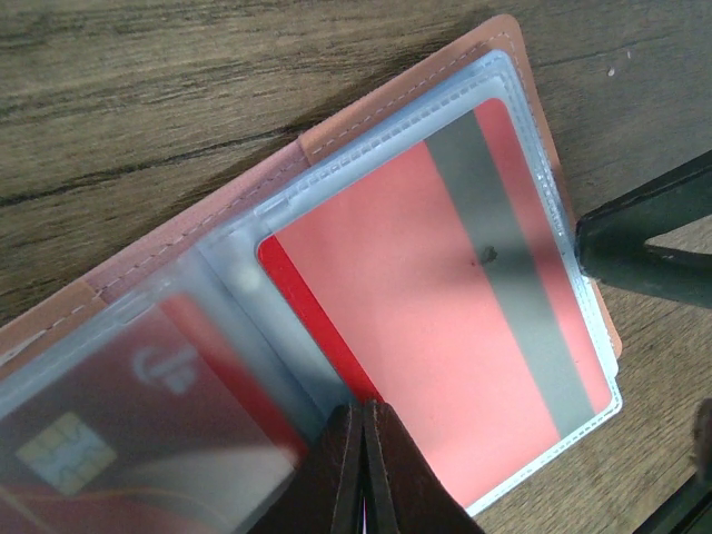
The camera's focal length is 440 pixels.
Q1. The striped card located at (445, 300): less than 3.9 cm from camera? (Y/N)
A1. N

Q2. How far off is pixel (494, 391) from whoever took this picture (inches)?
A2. About 3.9 in

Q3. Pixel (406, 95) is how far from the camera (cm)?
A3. About 9.0 cm

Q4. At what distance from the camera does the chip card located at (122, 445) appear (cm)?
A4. About 7.1 cm

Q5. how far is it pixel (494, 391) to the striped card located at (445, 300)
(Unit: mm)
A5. About 27 mm

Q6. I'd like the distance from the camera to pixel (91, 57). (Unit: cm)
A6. About 6.7 cm

